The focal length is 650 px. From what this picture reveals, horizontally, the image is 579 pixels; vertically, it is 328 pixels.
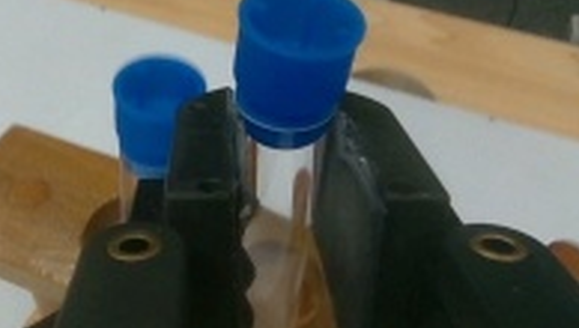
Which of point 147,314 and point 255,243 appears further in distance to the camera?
point 255,243

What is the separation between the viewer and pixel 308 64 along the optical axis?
72mm

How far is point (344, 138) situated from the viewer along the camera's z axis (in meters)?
0.086

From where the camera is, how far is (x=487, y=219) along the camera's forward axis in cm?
25.7

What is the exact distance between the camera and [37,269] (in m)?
0.130

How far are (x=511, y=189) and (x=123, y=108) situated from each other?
0.664 ft

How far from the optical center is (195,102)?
0.314 feet

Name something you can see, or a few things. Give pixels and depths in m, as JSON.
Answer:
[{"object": "wooden rack", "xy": [16, 204], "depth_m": 0.140}, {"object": "blue-capped test tube", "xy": [296, 93], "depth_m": 0.076}]

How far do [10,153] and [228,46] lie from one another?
0.597ft

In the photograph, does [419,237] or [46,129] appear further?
[46,129]

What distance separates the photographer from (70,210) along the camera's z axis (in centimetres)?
14.0

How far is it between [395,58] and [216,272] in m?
0.290

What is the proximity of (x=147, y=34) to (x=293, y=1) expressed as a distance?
0.262m

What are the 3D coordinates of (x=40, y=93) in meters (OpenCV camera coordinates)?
(-0.115, -0.032, 0.287)

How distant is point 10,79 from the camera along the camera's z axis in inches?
11.54

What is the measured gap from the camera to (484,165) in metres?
0.275

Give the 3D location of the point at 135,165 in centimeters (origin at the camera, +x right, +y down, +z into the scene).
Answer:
(-2.4, 0.0, 9.9)

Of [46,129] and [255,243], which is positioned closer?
[255,243]
